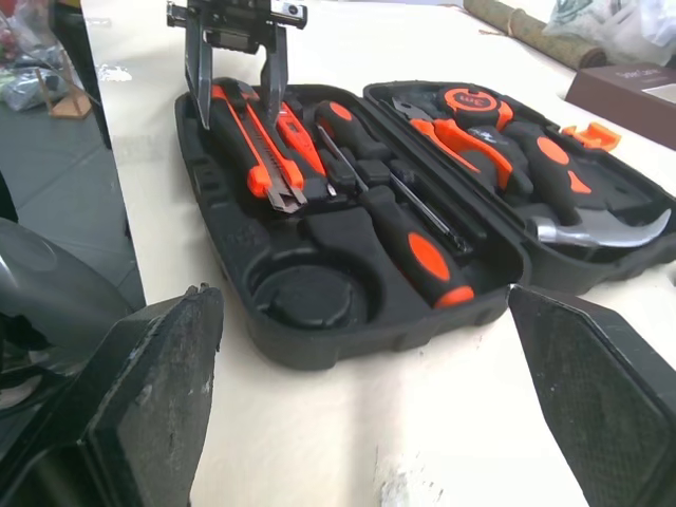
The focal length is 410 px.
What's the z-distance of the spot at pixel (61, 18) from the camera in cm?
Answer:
93.4
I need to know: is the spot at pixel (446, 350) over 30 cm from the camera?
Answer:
no
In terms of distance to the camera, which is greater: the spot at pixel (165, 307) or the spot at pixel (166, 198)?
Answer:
spot at pixel (166, 198)
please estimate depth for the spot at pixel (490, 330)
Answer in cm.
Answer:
20.7
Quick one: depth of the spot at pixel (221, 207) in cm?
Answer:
20.5
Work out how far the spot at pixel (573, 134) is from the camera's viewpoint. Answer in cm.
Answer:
33.9
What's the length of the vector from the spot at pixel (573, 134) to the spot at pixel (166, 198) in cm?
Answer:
31.8
